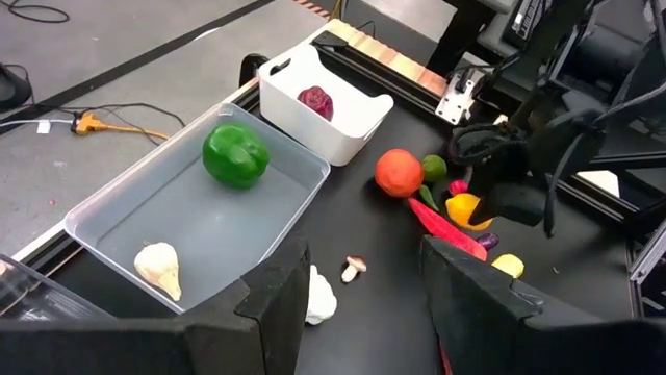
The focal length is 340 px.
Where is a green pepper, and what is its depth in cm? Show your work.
Position in the image: (234, 155)
Edges: (210, 134), (258, 176)
Size in pixels = √((258 − 210)² + (176 − 134)²) = 64 px
Real size ≈ 8.0 cm
Depth = focal length × real size / size in pixels = 340 × 8.0 / 64 = 42.5 cm
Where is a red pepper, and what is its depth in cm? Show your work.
Position in the image: (440, 228)
Edges: (410, 206), (484, 259)
Size in pixels = √((484 − 410)² + (259 − 206)²) = 91 px
Real size ≈ 13.2 cm
Depth = focal length × real size / size in pixels = 340 × 13.2 / 91 = 49.3 cm
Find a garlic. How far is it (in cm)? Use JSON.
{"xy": [156, 260], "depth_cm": 35.9}
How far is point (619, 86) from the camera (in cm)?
35.0
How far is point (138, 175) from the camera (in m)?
0.395
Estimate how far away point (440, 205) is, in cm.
56.6
